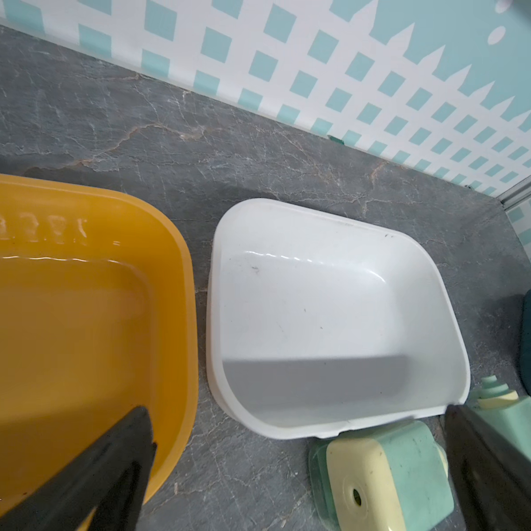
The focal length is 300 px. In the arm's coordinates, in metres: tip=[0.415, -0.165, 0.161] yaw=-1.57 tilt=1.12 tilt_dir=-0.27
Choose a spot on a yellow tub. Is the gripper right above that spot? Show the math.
Yellow tub: pixel (32, 319)
Spot straight below the gripper: (194, 447)
Gap right in the picture ≈ -0.114 m
Gap up in the picture ≈ 0.063 m
Picture right, in the arm's axes = (cos(yaw), sin(yaw)) = (cos(-1.57), sin(-1.57)) = (0.001, -1.000)
Picture up, in the arm's axes = (-sin(yaw), cos(yaw)) = (1.000, 0.001)
Move = gap right · picture right + gap up · picture up = -0.114 · (0.001, -1.000) + 0.063 · (1.000, 0.001) = (0.063, 0.114) m
Target = tip + move = (0.415, -0.165) + (0.063, 0.114) = (0.478, -0.051) m
Distance to move = √(0.063² + 0.114²) = 0.130 m
Lined up (within 0.02 m)? 0.130 ≥ 0.02, so no
